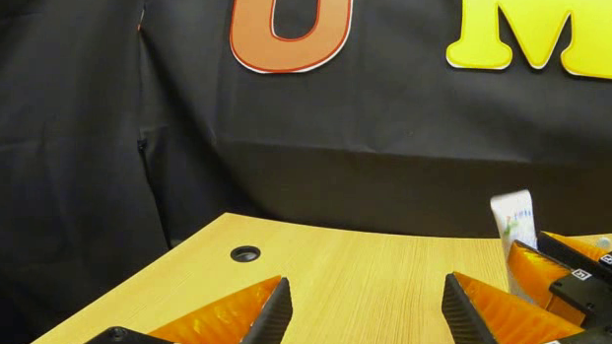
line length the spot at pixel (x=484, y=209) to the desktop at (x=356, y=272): 25.2 cm
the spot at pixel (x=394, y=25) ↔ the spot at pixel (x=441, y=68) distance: 11.5 cm
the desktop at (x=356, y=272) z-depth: 44.6 cm
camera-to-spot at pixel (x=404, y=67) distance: 46.6 cm
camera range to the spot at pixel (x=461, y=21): 41.0 cm
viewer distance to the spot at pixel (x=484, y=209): 47.5 cm
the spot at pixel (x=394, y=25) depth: 45.5 cm
